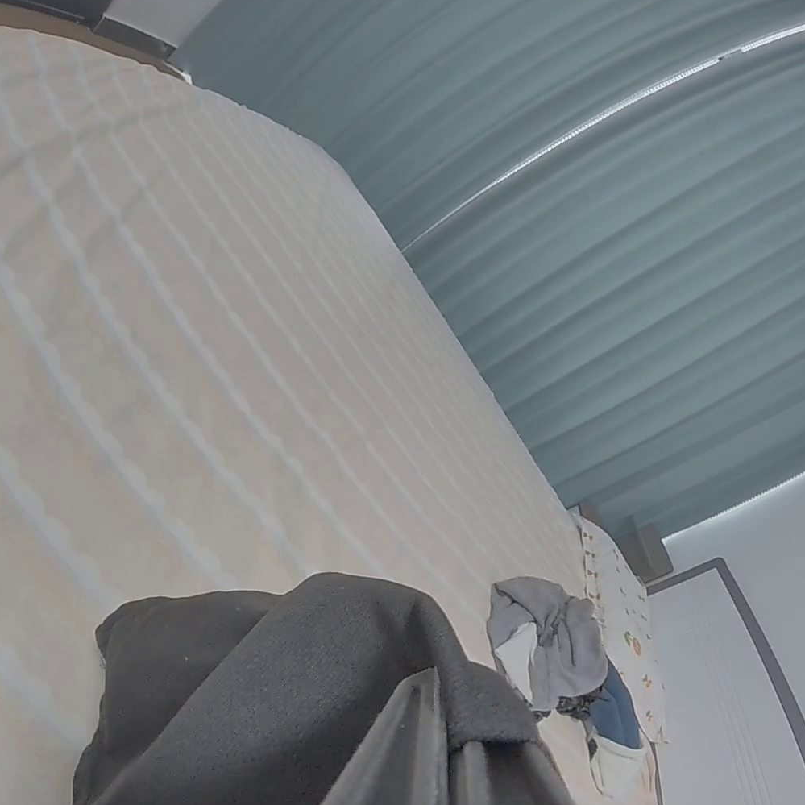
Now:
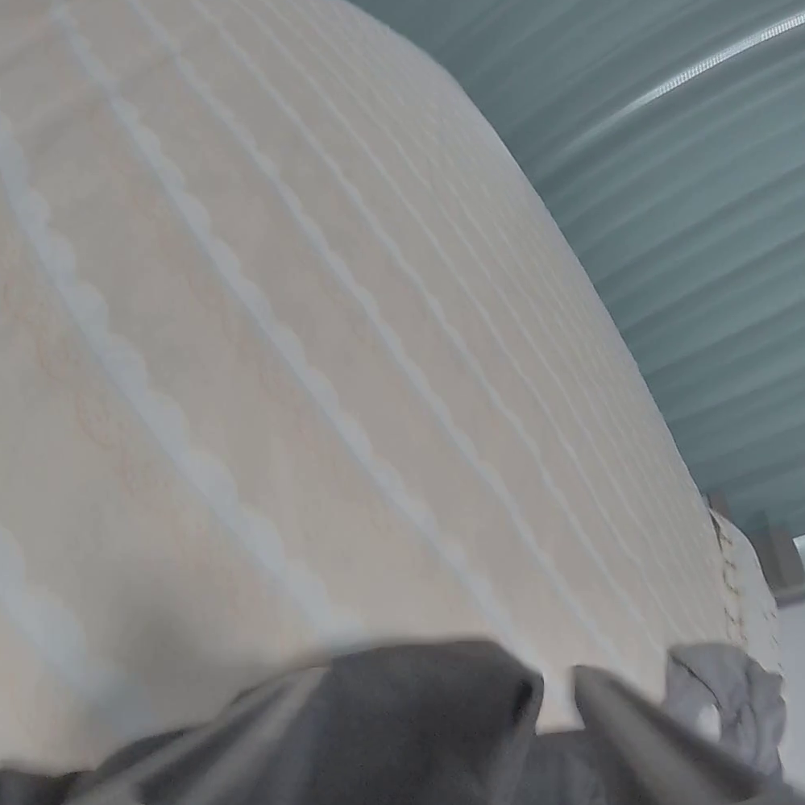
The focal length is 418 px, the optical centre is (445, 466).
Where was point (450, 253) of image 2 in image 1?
[312, 310]
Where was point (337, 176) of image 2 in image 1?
[239, 265]
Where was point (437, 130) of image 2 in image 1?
[317, 219]
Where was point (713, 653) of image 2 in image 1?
[528, 583]
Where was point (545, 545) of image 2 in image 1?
[364, 480]
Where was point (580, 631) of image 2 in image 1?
[392, 536]
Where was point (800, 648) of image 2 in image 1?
[670, 621]
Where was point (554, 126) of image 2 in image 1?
[429, 201]
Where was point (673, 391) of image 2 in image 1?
[537, 418]
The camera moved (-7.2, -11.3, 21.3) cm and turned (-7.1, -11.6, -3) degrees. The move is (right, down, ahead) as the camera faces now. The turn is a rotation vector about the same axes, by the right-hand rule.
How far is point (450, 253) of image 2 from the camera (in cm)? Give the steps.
In image 1: (312, 310)
Lens distortion: too large to triangulate
Estimated depth ≈ 38.2 cm
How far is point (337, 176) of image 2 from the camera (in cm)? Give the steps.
In image 1: (239, 265)
Lens distortion: too large to triangulate
Estimated depth ≈ 28.0 cm
